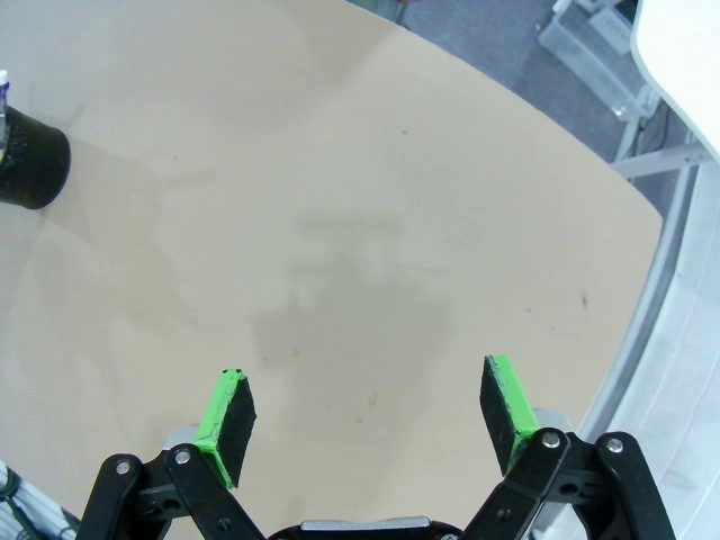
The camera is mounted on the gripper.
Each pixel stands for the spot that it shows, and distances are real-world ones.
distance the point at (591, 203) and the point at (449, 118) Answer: 6.6 inches
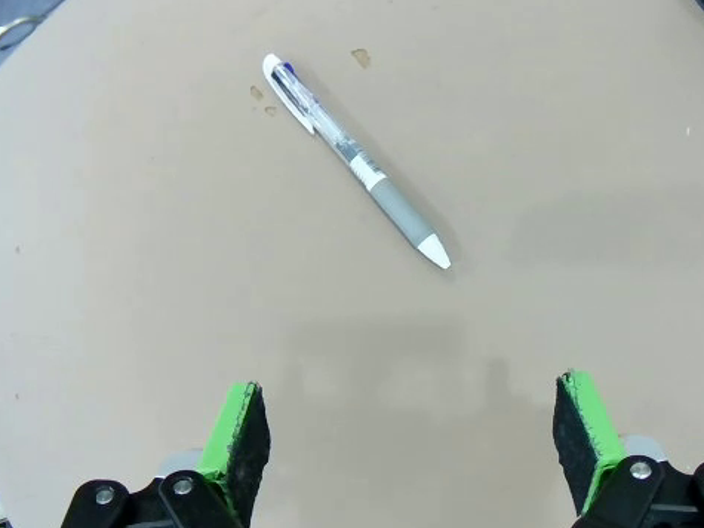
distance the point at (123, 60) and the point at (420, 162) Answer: 7.6 inches
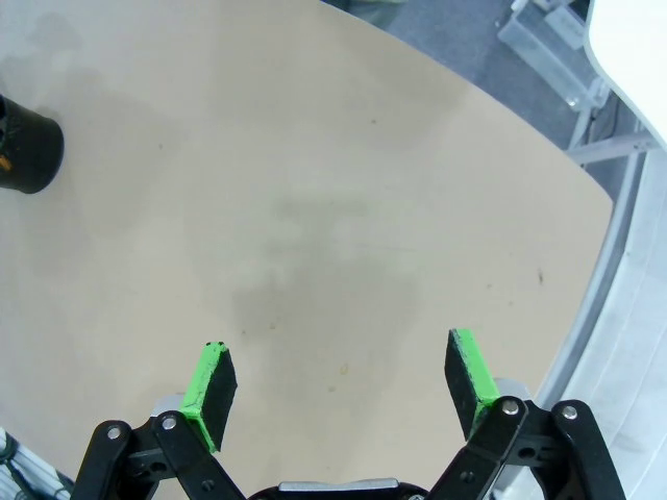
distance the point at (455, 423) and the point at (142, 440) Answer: 13.9 inches
